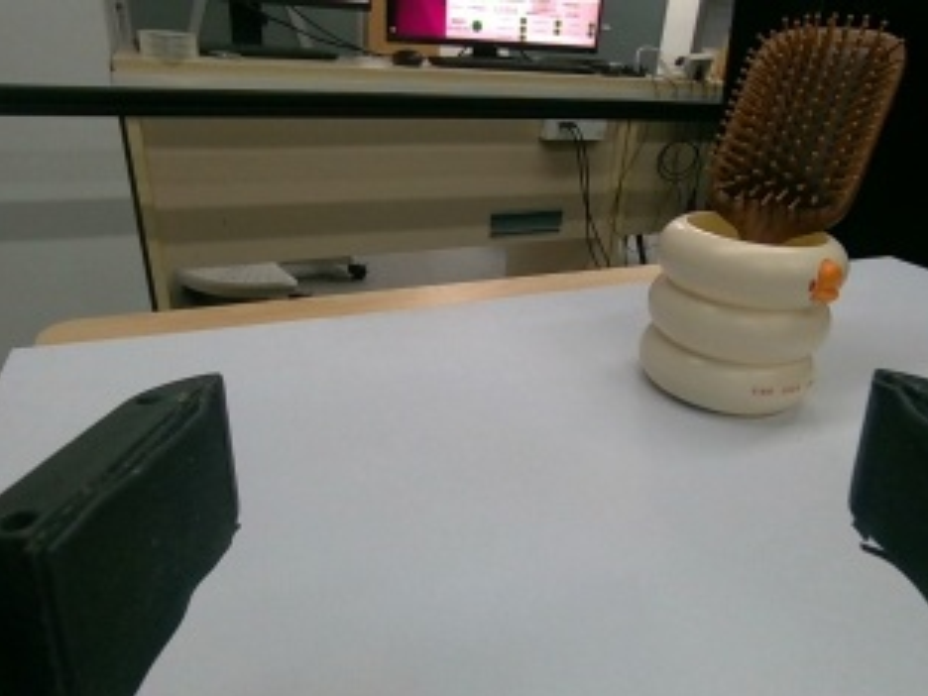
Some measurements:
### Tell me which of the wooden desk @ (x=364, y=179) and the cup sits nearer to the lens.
Between the wooden desk and the cup, the one closer to the camera is the cup.

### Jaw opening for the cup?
The real width of the cup is roughly 95 mm.

